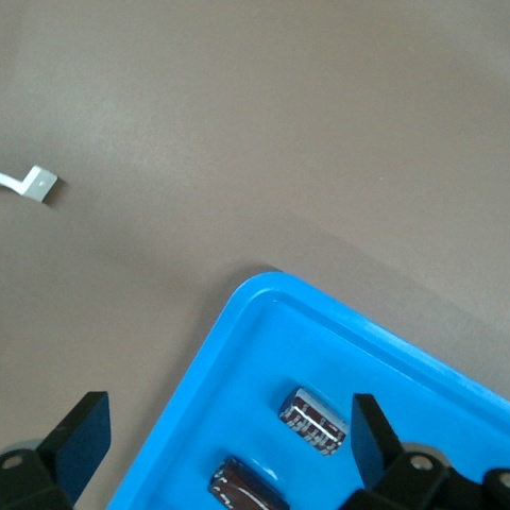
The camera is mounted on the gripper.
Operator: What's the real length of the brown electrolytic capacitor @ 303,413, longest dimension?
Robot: 4.9 centimeters.
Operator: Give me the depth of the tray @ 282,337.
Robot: 32.8 centimeters.
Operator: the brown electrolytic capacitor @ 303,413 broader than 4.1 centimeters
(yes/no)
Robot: No.
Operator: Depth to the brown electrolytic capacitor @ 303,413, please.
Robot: 30.0 centimeters.
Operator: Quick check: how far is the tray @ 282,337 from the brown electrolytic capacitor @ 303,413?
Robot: 6.0 centimeters.
